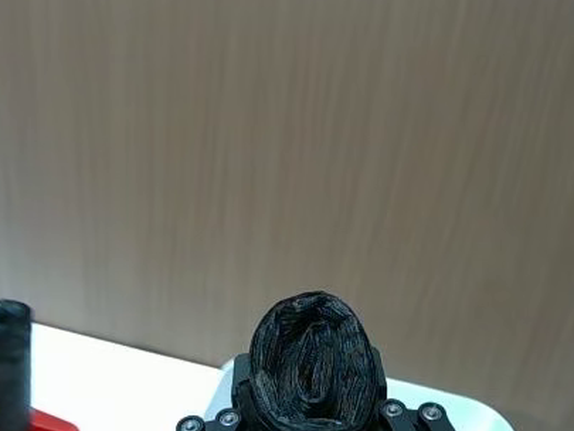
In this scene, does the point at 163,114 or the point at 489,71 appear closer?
the point at 489,71

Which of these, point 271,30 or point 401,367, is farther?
point 401,367

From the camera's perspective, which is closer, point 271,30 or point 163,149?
point 271,30

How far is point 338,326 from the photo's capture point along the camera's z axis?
0.479 ft

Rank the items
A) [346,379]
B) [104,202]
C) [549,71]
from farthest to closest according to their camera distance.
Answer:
[104,202], [549,71], [346,379]

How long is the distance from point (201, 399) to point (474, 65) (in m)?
0.36

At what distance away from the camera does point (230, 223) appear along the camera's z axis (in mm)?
474

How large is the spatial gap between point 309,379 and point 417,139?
300mm

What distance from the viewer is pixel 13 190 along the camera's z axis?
0.51 metres

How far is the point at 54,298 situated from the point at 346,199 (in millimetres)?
313

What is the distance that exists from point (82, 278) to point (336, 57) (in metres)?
0.32

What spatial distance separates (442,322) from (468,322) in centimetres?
2.0

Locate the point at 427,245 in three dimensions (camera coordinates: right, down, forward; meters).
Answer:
(0.111, 0.024, 0.442)

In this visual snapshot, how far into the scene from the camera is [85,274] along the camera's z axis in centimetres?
53.2

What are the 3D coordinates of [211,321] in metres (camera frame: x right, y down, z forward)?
(-0.070, 0.098, 0.523)

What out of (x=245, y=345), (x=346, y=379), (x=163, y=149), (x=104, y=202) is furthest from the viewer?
(x=245, y=345)

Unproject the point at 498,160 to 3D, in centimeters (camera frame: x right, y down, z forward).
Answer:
(15.3, -4.0, 40.1)

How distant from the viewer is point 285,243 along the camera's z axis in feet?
1.54

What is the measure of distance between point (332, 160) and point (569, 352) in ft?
0.81

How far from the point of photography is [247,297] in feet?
1.65

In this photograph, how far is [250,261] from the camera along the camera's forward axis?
48.6 cm

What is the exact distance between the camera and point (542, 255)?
423 mm

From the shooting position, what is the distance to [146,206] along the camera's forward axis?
485mm
